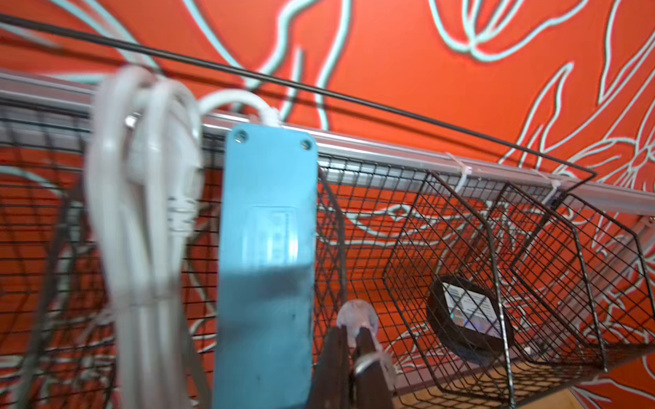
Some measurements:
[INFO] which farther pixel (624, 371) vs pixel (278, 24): pixel (624, 371)
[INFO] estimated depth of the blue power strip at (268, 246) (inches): 5.9
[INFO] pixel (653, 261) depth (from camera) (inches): 19.1
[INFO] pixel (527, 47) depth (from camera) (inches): 9.0
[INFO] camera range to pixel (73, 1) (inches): 5.8
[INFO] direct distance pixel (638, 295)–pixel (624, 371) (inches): 6.0
